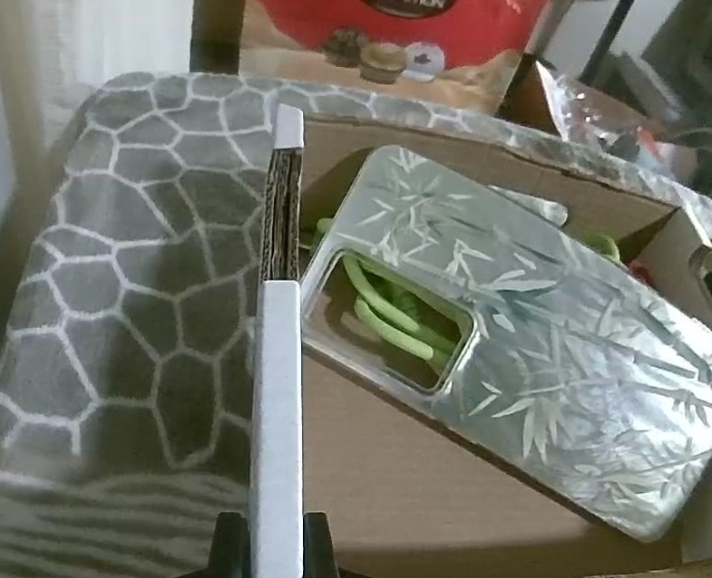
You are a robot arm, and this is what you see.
camera range to the spot at (163, 543)	13.7cm
point-to-point distance the spot at (163, 543)–the spot at (290, 433)	6.9cm
3D dist the spot at (197, 417) to the spot at (220, 95)	15.3cm
distance between the spot at (17, 381) and the spot at (222, 452)	7.2cm
